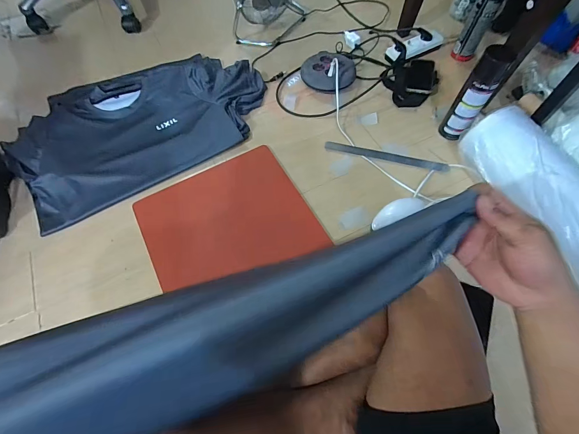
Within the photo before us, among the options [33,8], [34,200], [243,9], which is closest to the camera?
[34,200]

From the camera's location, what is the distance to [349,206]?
737mm

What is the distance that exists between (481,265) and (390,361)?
0.21 metres

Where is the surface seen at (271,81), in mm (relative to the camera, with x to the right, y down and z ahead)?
(-58, -431, 942)

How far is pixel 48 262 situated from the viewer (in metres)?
0.68

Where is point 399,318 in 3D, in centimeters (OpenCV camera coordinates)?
(17.5, 16.2, 47.0)

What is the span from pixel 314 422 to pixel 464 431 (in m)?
0.22

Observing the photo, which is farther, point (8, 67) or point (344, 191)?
point (8, 67)

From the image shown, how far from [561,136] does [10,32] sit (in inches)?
70.62

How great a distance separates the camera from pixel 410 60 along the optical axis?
0.94 m

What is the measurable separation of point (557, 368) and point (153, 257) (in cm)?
69.4

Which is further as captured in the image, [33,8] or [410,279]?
[33,8]

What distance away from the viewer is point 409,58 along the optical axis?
0.95 meters

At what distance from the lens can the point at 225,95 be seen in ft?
2.83

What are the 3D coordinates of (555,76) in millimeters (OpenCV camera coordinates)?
(651, -344, 722)

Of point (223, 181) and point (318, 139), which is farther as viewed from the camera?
point (318, 139)

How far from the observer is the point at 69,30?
3.661 ft

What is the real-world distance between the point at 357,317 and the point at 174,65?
989mm

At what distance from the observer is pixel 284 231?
2.250 feet

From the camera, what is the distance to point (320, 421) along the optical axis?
17.90 inches

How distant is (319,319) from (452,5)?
1.27 meters

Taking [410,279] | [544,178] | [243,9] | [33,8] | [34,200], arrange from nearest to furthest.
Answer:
[410,279] → [544,178] → [34,200] → [243,9] → [33,8]

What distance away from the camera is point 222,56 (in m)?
1.01
